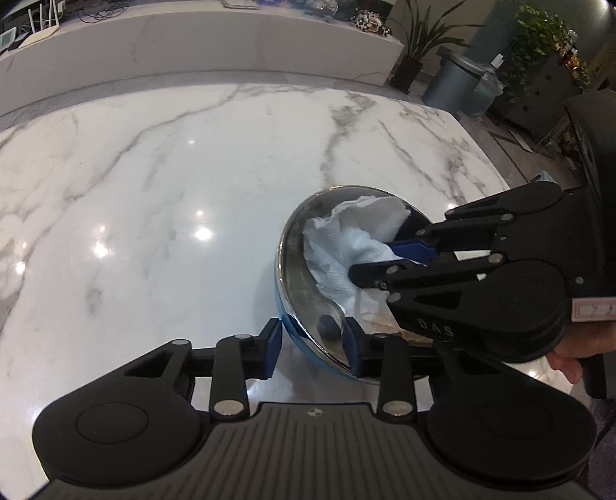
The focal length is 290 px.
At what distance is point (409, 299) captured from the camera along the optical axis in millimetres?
128

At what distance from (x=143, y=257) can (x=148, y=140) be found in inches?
5.43

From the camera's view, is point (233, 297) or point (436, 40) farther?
point (436, 40)

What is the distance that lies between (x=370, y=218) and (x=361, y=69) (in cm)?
147.7

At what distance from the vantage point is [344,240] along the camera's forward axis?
0.16 metres

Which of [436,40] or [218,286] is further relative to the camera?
[436,40]

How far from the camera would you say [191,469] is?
0.128 feet

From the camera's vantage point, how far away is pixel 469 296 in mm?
105

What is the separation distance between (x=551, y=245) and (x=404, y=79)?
68.31 inches

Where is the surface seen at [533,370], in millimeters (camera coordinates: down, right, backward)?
(137, 262, -249)

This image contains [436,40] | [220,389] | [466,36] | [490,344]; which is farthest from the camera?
[466,36]

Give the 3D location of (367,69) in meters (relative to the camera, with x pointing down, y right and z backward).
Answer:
(-0.994, 0.286, -1.280)

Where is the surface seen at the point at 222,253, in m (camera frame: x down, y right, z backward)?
(-0.002, -0.070, -0.212)

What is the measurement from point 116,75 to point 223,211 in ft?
3.95

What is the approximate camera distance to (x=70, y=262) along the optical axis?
164 mm

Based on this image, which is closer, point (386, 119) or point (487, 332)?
point (487, 332)

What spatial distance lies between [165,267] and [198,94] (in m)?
0.24

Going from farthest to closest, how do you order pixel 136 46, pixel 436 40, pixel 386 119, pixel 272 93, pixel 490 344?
pixel 436 40
pixel 136 46
pixel 386 119
pixel 272 93
pixel 490 344

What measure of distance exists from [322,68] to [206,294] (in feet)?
4.59

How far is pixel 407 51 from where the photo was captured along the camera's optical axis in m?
1.33

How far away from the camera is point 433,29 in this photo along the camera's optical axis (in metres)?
1.10

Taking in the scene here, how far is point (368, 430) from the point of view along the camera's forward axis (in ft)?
0.17

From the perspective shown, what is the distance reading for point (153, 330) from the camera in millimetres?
168
